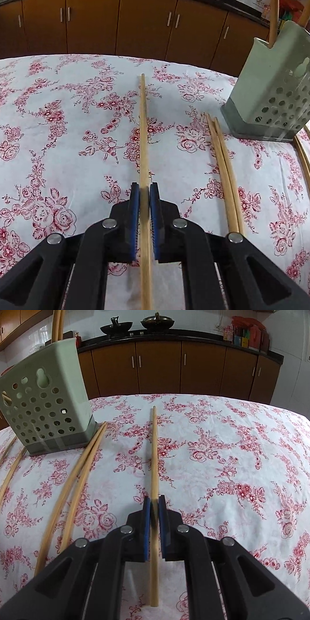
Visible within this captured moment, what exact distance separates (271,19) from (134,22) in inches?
47.19

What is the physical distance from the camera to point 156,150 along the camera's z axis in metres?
0.159

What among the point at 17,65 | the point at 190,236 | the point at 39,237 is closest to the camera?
the point at 190,236

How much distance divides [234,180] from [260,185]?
0.037 meters

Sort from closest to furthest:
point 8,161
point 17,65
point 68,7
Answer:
1. point 8,161
2. point 17,65
3. point 68,7

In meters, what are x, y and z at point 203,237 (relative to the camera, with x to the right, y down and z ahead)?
(0.022, 0.037, 0.072)

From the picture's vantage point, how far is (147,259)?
0.337ft

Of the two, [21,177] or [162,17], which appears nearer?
[21,177]

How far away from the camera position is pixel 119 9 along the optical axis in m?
0.881

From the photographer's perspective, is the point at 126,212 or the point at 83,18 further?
the point at 83,18

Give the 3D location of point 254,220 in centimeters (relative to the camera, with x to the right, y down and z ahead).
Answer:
(8.9, 5.9, 13.4)

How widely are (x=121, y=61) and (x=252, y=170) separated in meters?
0.227

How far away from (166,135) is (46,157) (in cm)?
11.2

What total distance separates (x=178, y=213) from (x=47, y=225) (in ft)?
0.288

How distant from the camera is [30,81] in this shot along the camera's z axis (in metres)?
0.184

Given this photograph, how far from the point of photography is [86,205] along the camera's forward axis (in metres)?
0.117

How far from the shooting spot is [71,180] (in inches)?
4.94

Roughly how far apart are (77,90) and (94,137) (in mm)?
77

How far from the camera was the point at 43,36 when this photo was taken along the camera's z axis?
0.930m

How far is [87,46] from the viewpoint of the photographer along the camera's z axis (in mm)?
1073

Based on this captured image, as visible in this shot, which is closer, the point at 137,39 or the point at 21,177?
the point at 21,177

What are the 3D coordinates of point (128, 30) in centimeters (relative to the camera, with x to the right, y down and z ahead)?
(-17.5, -86.2, 101.6)

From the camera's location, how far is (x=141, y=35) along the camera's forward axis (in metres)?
1.058
